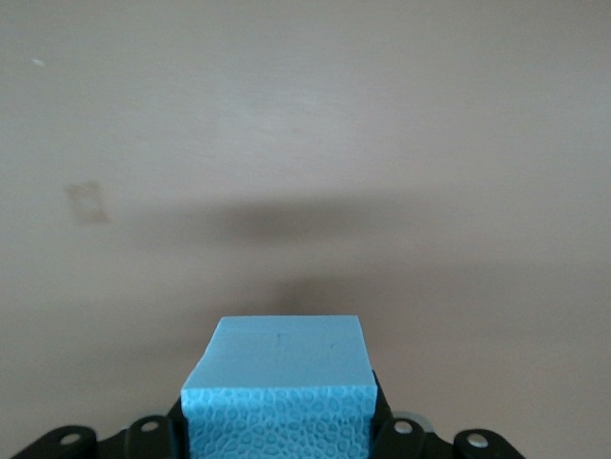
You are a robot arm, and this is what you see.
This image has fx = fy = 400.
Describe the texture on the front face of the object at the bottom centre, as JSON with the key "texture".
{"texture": "bumpy, with a pebbled, cell-like pattern"}

Does the surface at (114, 330) fall at a range of less than 140mm from the camera?
no

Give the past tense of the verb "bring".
The past tense of "bring" is "brought".

What's the depth of the small sky-blue matte cube @ (279, 402) in this frame? Use millimetres.
119

How far does the camera sit from the surface at (484, 9)? Use millimetres.
265

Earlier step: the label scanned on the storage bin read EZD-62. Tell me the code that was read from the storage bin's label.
The storage bin's label read EZD-62.

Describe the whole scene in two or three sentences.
Most of the view is a plain grey-beige surface with soft, blurry shadows across the middle and a faint squarish mark on the left. At the bottom centre is a light blue block, with black parts that have round holes or fasteners on both sides of it.

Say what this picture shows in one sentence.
A light blue foam-like block sits between black gripper parts at the bottom of the view, in front of a plain greyish surface.

